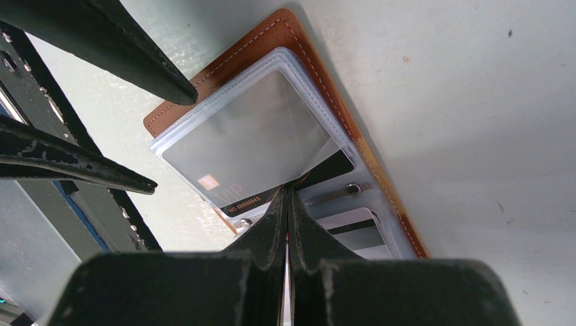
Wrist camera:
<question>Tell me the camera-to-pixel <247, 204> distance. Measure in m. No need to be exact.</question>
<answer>0.16 metres</answer>
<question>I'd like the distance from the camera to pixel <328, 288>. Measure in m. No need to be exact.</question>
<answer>0.03 metres</answer>
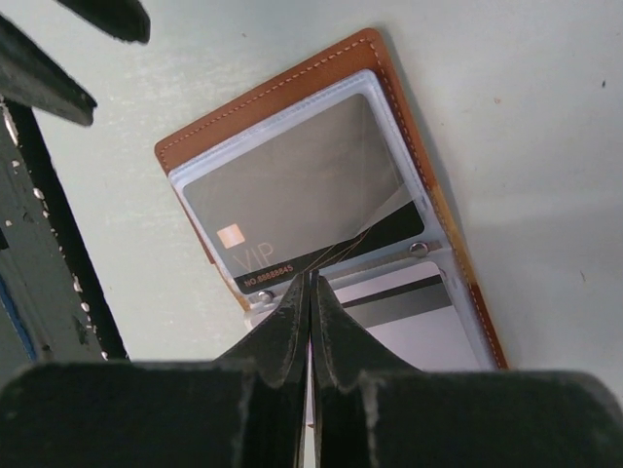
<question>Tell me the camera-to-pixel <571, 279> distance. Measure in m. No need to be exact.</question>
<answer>0.15 metres</answer>
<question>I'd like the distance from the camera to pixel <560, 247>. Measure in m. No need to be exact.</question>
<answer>0.15 metres</answer>
